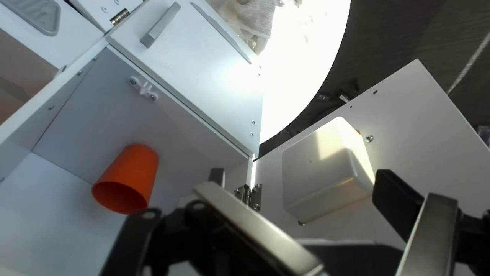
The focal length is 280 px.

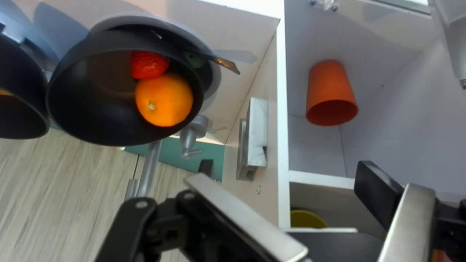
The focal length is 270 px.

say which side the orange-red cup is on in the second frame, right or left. Right
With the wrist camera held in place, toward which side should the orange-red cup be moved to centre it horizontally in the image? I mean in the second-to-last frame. Right
